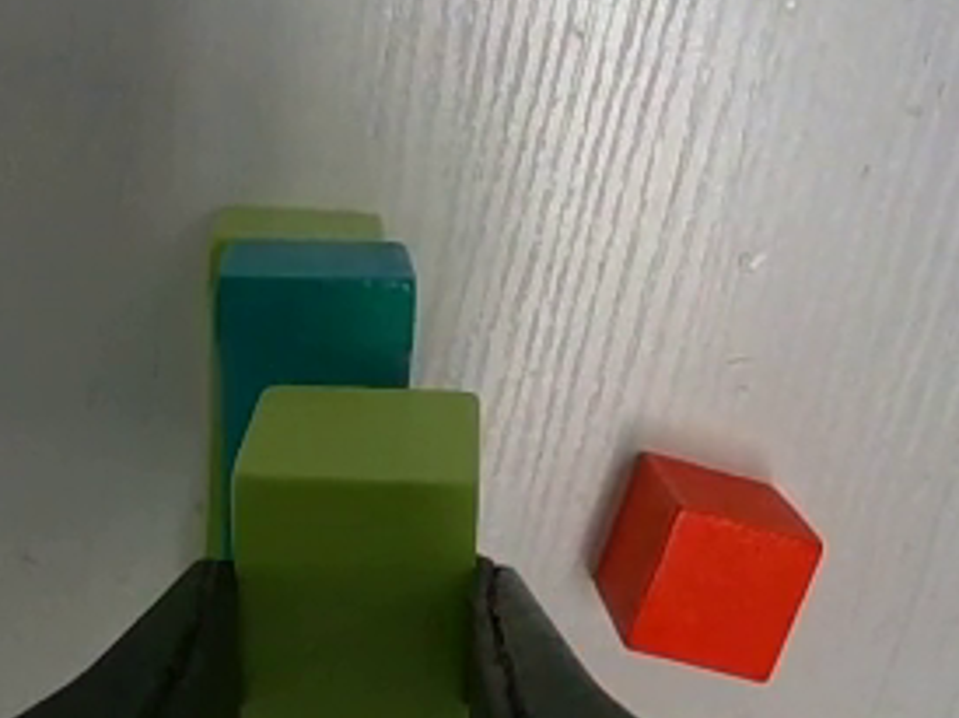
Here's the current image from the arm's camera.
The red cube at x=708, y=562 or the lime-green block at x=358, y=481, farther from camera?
I'd go with the red cube.
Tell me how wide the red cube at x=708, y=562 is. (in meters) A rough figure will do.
Around 0.03 m, I'd say.
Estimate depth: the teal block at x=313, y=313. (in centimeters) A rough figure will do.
17 cm, roughly.
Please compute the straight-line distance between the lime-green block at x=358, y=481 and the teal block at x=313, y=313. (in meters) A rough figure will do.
They're about 0.04 m apart.
